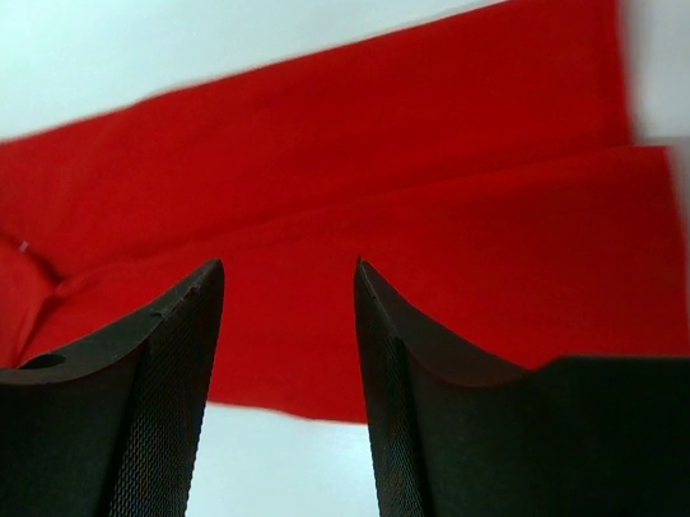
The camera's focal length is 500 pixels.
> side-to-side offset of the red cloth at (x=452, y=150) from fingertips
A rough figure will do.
Roughly 0.07 m right.
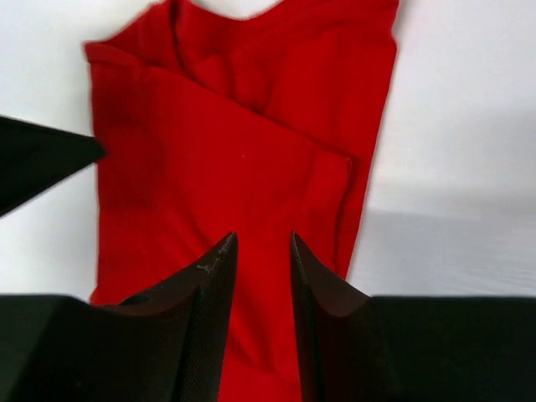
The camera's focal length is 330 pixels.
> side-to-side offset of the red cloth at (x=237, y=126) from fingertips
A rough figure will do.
Roughly 0.02 m left.
